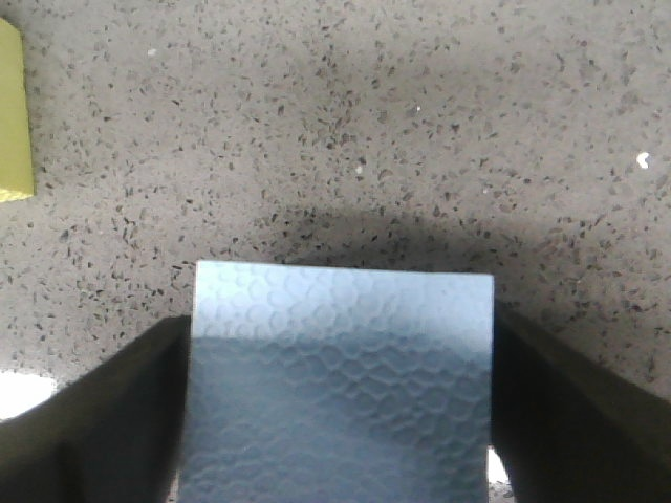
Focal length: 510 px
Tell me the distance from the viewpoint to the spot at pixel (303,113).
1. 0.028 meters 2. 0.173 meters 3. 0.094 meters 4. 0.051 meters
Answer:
2
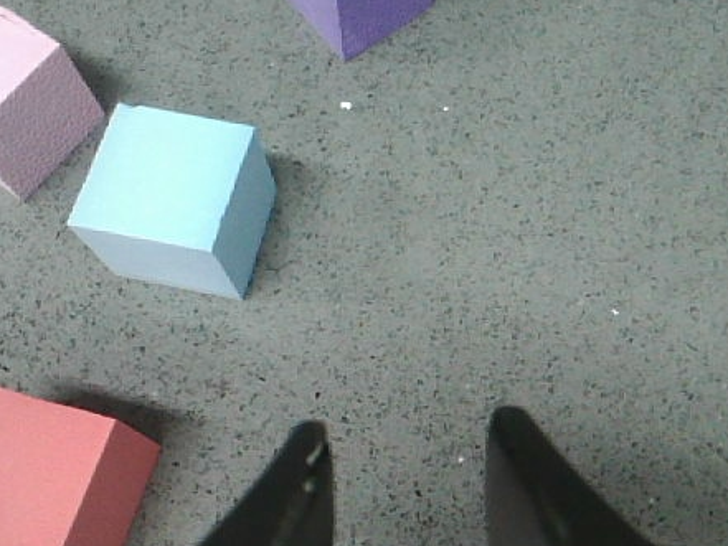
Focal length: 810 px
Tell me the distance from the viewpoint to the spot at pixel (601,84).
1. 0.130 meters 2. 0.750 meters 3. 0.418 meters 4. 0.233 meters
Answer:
3
